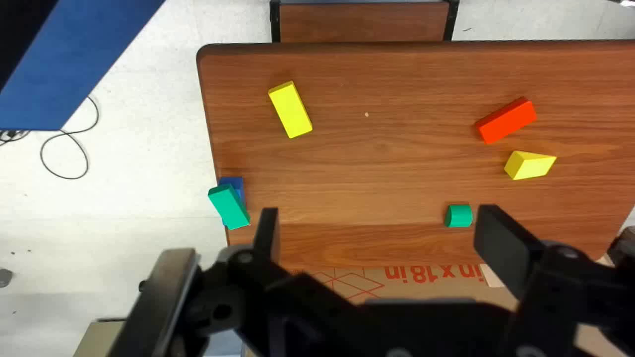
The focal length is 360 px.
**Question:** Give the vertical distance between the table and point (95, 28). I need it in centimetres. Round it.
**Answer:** It's 26 centimeters up.

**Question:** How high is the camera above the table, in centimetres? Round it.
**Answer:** It's 40 centimeters up.

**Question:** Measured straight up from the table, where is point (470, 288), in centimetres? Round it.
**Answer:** Its height is 4 centimeters.

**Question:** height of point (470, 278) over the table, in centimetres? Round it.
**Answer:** Its height is 2 centimeters.

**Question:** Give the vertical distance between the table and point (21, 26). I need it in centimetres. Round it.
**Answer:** Its height is 27 centimeters.

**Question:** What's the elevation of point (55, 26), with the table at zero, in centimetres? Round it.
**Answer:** Its height is 27 centimeters.

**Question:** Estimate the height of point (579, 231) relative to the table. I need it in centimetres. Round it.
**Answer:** Its height is 0 centimeters.

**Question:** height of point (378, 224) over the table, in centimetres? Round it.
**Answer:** It's 0 centimeters up.

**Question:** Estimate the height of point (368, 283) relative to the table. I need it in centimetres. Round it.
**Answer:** Its height is 2 centimeters.

